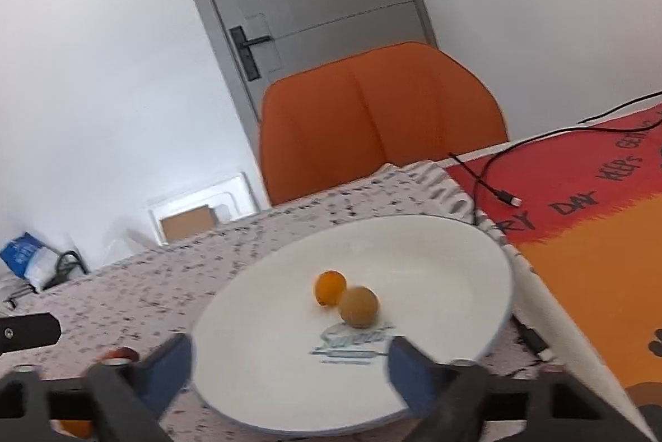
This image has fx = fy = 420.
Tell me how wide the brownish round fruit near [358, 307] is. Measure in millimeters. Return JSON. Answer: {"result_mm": 26}
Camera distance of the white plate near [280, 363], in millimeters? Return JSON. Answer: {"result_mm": 264}
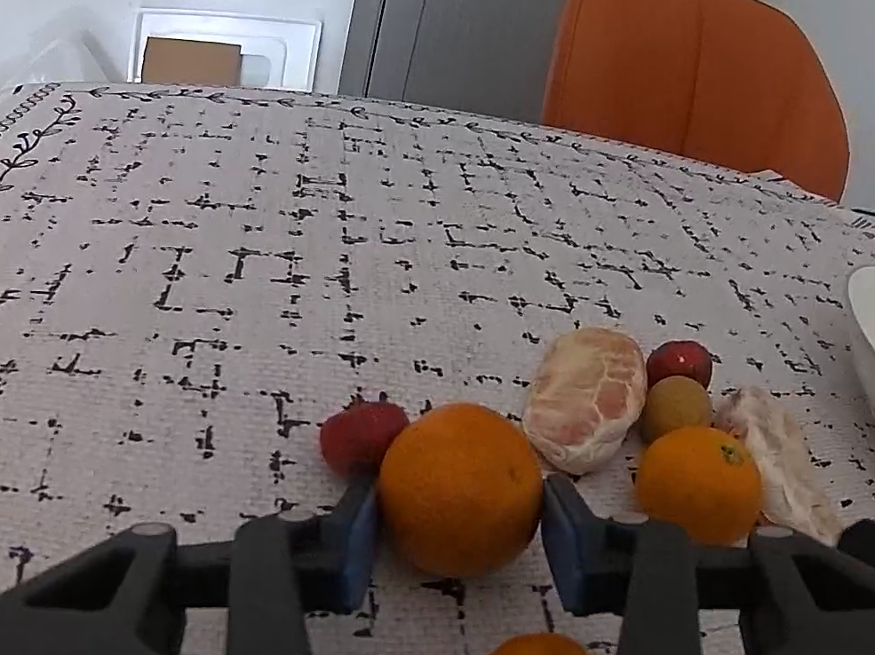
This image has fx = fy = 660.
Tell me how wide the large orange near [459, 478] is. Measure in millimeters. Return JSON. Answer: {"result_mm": 34}
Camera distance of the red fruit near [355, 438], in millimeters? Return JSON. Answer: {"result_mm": 168}
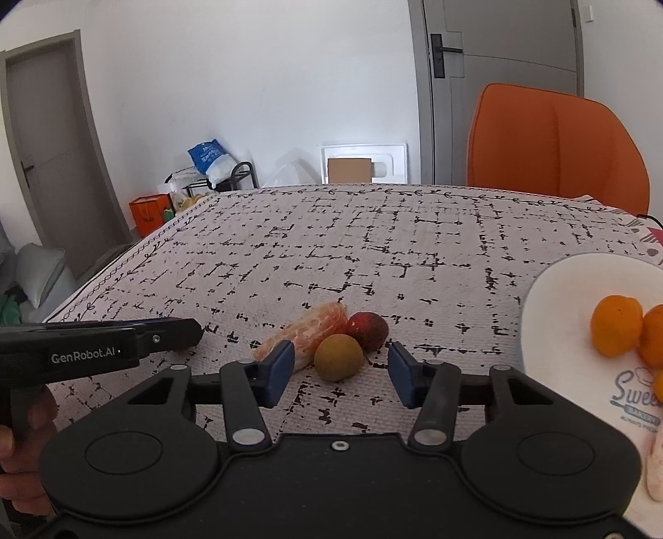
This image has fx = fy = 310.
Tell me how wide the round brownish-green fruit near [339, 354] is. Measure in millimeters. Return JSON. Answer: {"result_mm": 27}
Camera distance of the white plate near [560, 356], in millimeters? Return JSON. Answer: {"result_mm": 139}
